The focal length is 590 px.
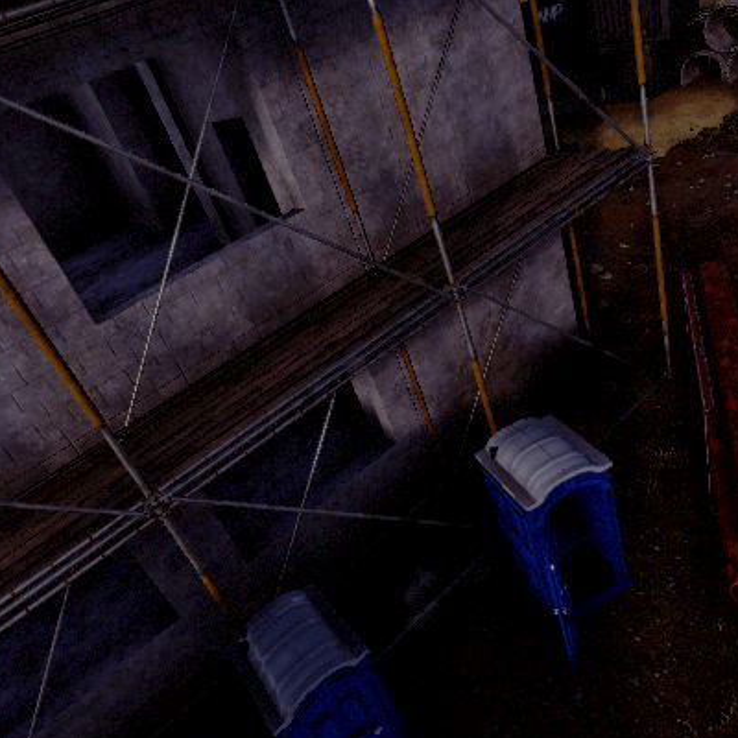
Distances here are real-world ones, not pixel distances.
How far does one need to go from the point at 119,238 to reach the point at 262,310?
9.81 metres

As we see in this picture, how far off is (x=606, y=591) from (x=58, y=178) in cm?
1644

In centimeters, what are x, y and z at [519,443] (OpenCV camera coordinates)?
(179, 89, 729)

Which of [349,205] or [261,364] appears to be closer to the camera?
[261,364]

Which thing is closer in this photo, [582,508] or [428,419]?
[582,508]

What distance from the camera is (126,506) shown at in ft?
17.8

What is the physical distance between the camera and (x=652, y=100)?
75.9ft

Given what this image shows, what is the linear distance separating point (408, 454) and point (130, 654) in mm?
4871

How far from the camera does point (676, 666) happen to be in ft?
23.2

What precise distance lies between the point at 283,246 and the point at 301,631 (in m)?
4.45

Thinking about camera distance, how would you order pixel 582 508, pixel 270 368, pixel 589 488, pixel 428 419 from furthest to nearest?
pixel 428 419
pixel 582 508
pixel 589 488
pixel 270 368

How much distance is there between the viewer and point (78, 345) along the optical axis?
623 cm

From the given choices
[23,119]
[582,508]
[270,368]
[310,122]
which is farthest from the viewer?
[23,119]

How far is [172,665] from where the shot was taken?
26.3 ft

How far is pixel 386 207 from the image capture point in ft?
26.9

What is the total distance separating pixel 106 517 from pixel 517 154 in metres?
7.91

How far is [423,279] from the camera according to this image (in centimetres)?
734

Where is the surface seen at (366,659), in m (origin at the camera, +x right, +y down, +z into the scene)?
(-0.05, 2.89, 6.00)

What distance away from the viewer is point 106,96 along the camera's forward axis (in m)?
12.5

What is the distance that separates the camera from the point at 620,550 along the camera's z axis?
7.65m

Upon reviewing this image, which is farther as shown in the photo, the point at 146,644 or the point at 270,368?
the point at 146,644

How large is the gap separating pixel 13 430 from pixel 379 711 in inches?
190

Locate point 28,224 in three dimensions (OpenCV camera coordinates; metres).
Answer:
(-3.40, -1.45, 5.65)
